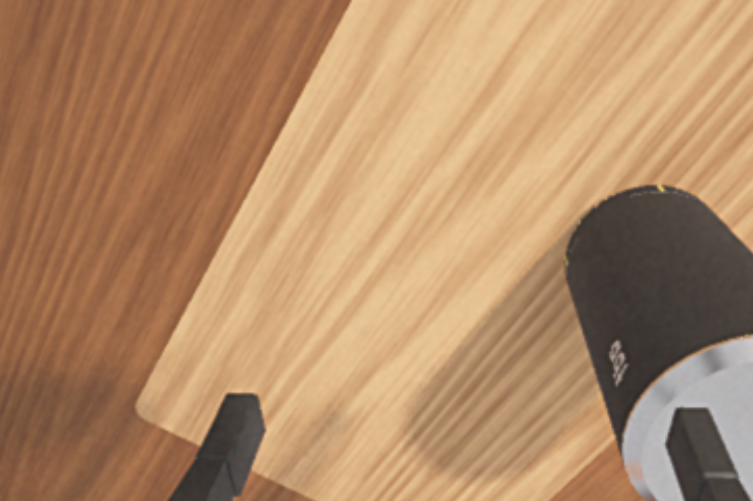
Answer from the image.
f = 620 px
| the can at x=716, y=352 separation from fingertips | 7.2 cm |
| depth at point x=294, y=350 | 30.0 cm |
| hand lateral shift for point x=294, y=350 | 8.2 cm left |
